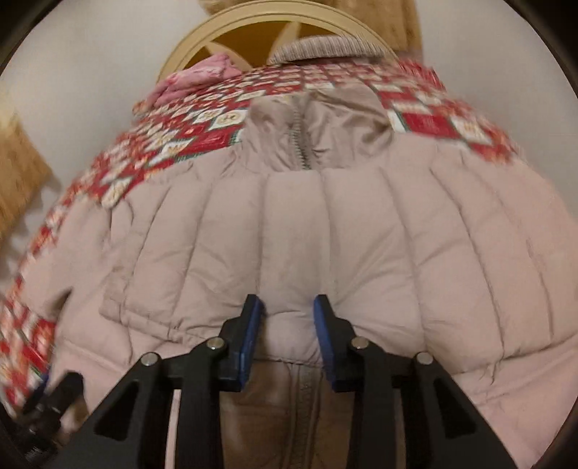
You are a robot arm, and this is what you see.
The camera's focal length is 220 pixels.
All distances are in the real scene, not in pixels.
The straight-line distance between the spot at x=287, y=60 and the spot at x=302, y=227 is 1.16 metres.
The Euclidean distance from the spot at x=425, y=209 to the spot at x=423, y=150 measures 0.10 metres.
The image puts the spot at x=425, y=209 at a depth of 0.15 metres.
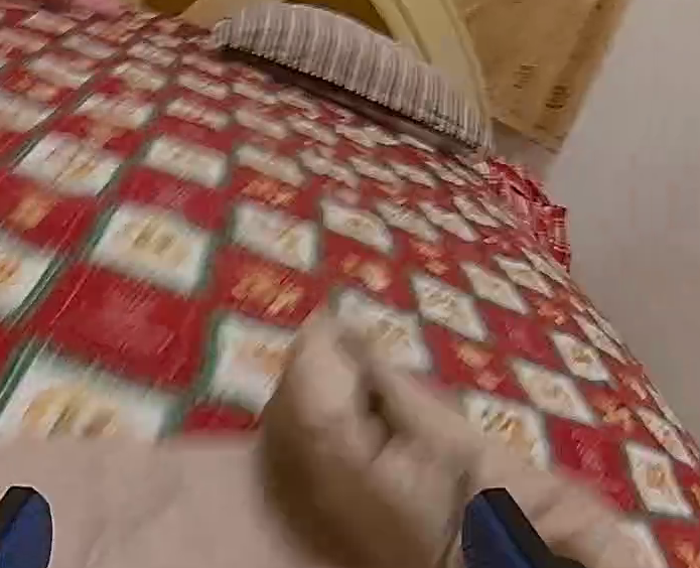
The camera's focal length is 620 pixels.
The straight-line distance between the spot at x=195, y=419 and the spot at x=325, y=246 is 0.28 metres.
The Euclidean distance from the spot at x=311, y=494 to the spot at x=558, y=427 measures 0.30 metres.
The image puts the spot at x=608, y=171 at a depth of 1.77 metres.
